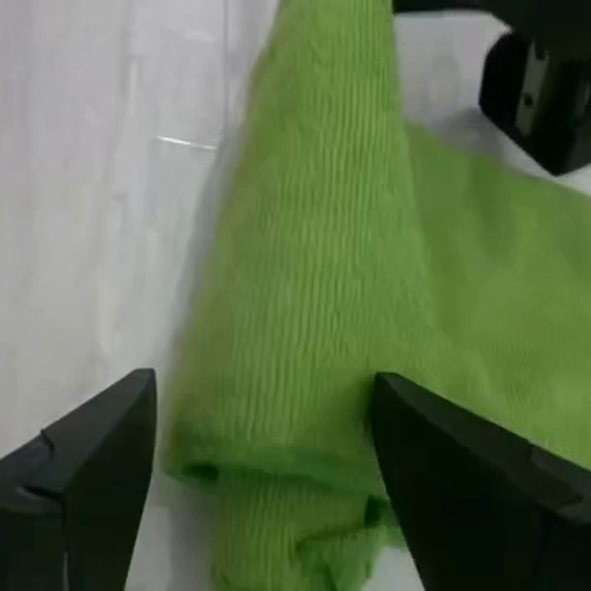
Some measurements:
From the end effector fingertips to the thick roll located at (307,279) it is 1 in.
